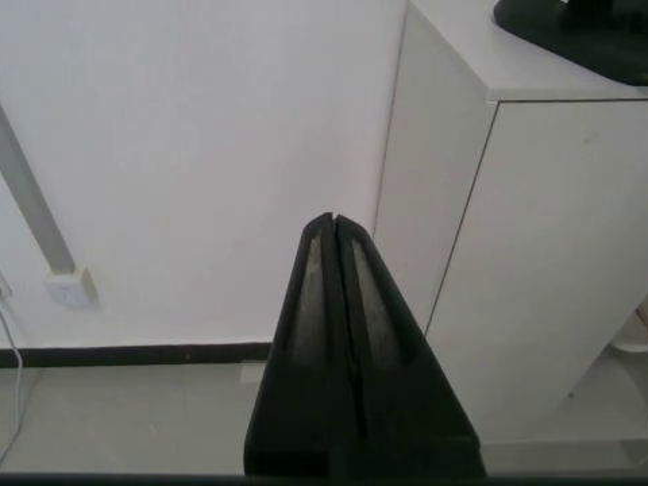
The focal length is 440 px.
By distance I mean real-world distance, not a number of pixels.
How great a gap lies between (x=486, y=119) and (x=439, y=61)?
0.397ft

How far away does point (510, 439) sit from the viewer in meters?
0.762

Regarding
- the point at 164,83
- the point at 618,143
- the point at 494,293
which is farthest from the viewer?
the point at 164,83

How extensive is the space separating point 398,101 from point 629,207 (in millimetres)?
284

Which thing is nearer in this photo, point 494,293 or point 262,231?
point 494,293

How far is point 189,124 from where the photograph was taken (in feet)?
2.028

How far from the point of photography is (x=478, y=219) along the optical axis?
1.318 feet

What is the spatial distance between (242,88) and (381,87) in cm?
18.9

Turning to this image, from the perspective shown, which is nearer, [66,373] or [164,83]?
[164,83]

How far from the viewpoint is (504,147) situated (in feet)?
1.166

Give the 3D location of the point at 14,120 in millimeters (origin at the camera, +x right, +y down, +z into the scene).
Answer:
(-434, -171, 589)

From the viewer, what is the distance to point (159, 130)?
24.33 inches

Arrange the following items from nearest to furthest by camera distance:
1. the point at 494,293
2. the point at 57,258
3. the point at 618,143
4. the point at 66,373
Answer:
the point at 618,143 → the point at 494,293 → the point at 57,258 → the point at 66,373

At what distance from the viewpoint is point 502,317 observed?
1.675 ft

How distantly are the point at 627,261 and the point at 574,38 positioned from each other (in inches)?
9.30

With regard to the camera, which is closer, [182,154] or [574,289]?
[574,289]

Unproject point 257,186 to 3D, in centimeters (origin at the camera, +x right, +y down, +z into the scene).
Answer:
(-10.8, -8.8, 69.5)

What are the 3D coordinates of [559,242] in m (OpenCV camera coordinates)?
(0.225, 0.000, 0.437)

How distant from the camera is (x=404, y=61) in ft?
1.801

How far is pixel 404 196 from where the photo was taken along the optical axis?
1.867 feet

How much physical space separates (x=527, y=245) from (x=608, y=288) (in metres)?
0.140

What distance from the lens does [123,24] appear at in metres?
0.530

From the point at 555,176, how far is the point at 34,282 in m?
0.846
